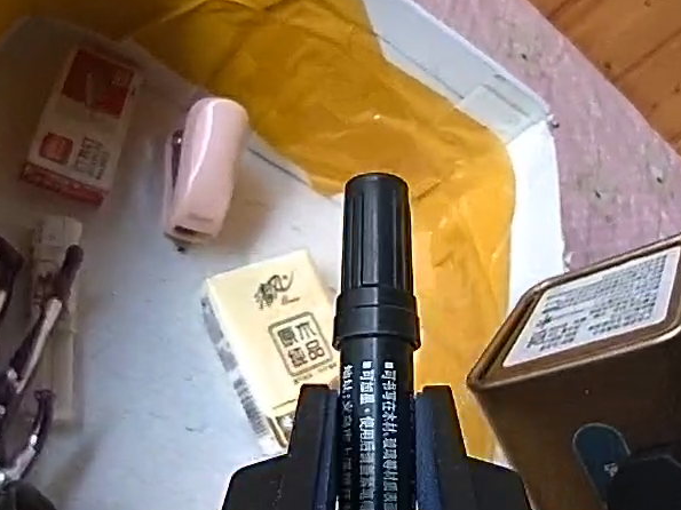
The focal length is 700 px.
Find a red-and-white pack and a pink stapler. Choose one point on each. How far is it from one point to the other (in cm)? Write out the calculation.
Red-and-white pack: at (81, 136), depth ≈ 27.7 cm
Pink stapler: at (202, 170), depth ≈ 28.4 cm
Difference across the image ≈ 5.4 cm
Depth difference = 28.4 - 27.7 = 0.7 cm
Total distance = sqrt(difference across the image^2 + depth difference^2) = sqrt(5.4^2 + 0.7^2) = 5.4 cm
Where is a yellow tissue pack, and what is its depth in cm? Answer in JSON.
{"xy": [264, 336], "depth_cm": 27.4}
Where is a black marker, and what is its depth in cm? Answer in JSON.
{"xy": [370, 371], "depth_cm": 11.8}
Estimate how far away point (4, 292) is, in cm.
23.5
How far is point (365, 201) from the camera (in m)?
0.140
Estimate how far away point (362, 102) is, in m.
0.316
